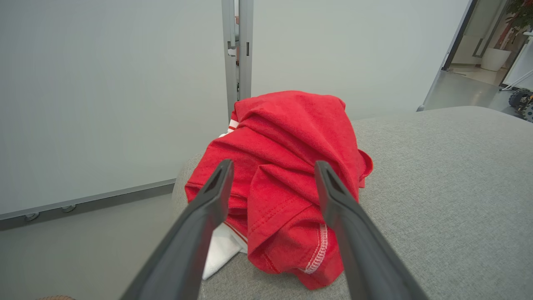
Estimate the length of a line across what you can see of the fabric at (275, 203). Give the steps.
Real size ≈ 18.0 cm
Edges: (269, 273), (287, 91)
Apparent size = sqrt((287 - 269)^2 + (273 - 91)^2) = 183 px
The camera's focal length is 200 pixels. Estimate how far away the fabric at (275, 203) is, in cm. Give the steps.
Distance = focal length * real size / apparent size = 200 * 18.0 / 183 = 19.7 cm
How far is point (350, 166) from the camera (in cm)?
18.7
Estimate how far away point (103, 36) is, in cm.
43.7
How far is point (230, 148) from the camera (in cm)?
20.6
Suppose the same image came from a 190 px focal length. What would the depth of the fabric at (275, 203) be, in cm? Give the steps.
Distance = focal length * real size / apparent size = 190 * 18.0 / 183 = 18.7 cm
